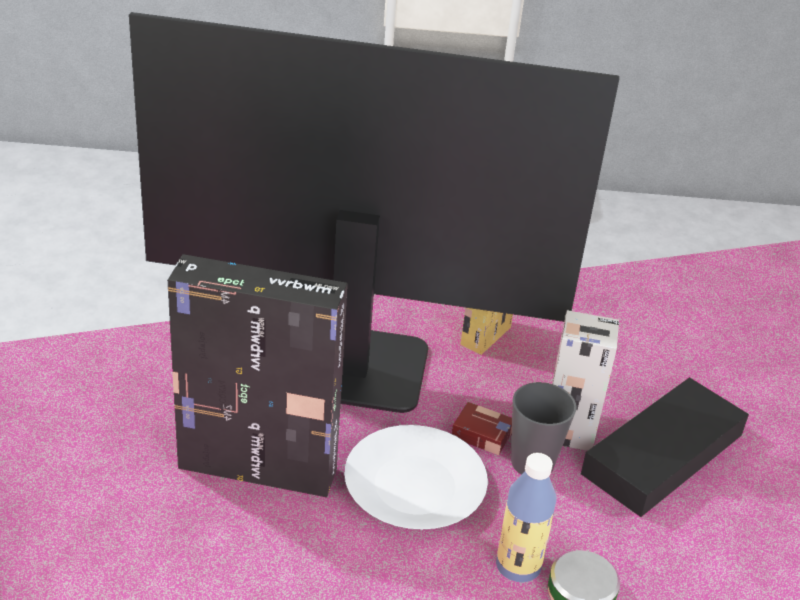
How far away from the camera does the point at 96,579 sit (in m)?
1.42

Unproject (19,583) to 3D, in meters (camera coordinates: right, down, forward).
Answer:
(-0.454, 0.338, 1.402)

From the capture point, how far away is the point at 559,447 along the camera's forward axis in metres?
1.57

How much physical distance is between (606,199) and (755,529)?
2.54 meters

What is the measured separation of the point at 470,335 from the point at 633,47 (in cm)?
220.5

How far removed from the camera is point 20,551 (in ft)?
4.72

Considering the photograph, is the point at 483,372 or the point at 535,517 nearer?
the point at 535,517

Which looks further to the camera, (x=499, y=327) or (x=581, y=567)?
(x=499, y=327)

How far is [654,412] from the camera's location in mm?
1664

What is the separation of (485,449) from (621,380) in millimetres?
275

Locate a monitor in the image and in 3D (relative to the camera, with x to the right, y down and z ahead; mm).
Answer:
[369, 175], at (-40, -165, 1552)

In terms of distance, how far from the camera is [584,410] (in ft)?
5.29

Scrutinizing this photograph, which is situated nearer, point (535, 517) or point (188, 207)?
point (535, 517)

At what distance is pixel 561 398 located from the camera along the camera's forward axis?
159.0 centimetres

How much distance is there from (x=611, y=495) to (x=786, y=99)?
260.4 centimetres

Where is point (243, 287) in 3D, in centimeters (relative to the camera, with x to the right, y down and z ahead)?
(-18.4, -1.5, 137.8)

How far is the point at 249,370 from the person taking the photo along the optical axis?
1.44 meters

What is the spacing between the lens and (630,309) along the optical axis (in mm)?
1929
